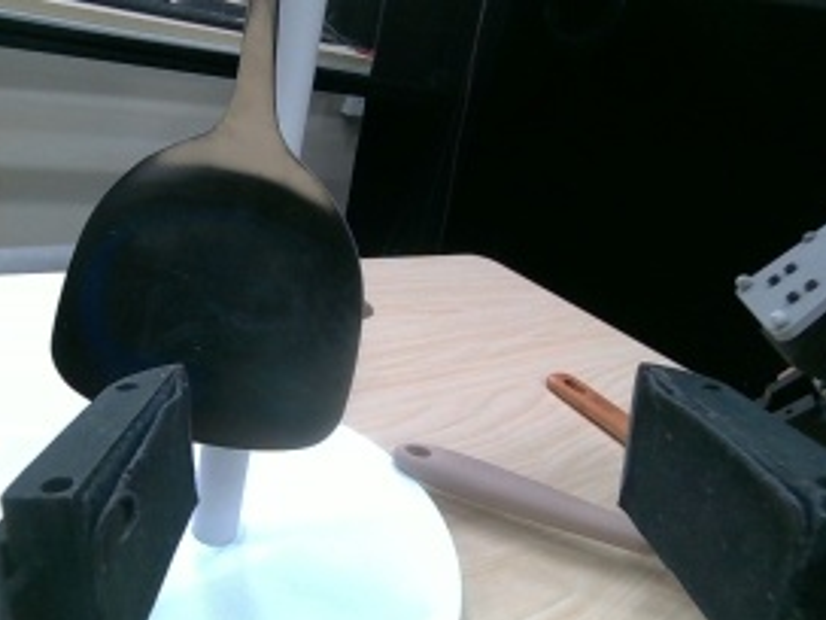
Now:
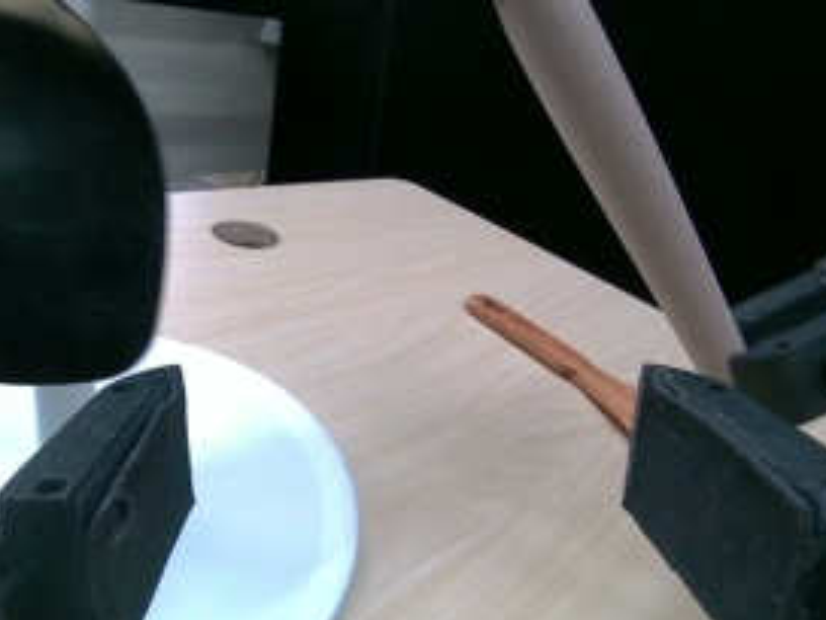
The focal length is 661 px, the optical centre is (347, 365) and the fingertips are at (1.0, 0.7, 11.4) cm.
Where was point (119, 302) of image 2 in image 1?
[316, 388]
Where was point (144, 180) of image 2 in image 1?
[345, 295]
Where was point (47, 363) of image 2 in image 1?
[253, 432]
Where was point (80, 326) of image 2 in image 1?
[282, 405]
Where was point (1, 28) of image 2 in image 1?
[248, 184]
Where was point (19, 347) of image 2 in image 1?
[234, 419]
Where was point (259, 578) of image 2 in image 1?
out of view
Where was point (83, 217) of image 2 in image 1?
[293, 320]
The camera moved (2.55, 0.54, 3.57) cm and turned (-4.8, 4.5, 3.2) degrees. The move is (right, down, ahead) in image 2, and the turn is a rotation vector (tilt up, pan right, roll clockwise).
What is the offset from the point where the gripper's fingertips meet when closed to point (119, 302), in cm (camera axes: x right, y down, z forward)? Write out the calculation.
Match in image 1: (316, 388)
Lens distortion: small
Without the rotation = (316, 388) rotated by (4.8, -4.5, -3.2) degrees = (263, 336)
Disparity in x = 263 - 119 = 144 px
Pixels from centre = 263 - 347 = -84 px
Depth = (focal length * move right - pixels from centre * move ahead) / disparity = (661 * 2.55 - (-84) * 3.57) / 144 = (1685.55 - (-299.88)) / 144 = 1985.43 / 144 = 13.8 cm
Right of the camera = (x - centre x) * depth / focal length = (119 - 347) * 13.8 / 661 = -4.8 cm
Down from the camera = (y - centre y) * depth / focal length = (302 - 365) * 13.8 / 661 = -1.3 cm
From the fingertips = (right, down, depth) - fingertips = (-4.8, -1.3, 13.8) - (1.0, 0.7, 11.4) = (-5.8, -2.0, 2.4) cm
Between the fingers? no
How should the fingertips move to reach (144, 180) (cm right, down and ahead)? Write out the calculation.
Match in image 1: (345, 295)
Lens distortion: small
Without the rotation = (345, 295) rotated by (4.8, -4.5, -3.2) degrees = (287, 240)
Disparity in x = 287 - 144 = 143 px
Pixels from centre = 287 - 347 = -60 px
Depth = (focal length * move right - pixels from centre * move ahead) / disparity = (661 * 2.55 - (-60) * 3.57) / 143 = (1685.55 - (-214.2)) / 143 = 1899.75 / 143 = 13.3 cm
Right of the camera = (x - centre x) * depth / focal length = (144 - 347) * 13.3 / 661 = -4.1 cm
Down from the camera = (y - centre y) * depth / focal length = (180 - 365) * 13.3 / 661 = -3.7 cm
From the fingertips = (right, down, depth) - fingertips = (-4.1, -3.7, 13.3) - (1.0, 0.7, 11.4) = (-5.1, -4.4, 1.9) cm
Between the fingers? no
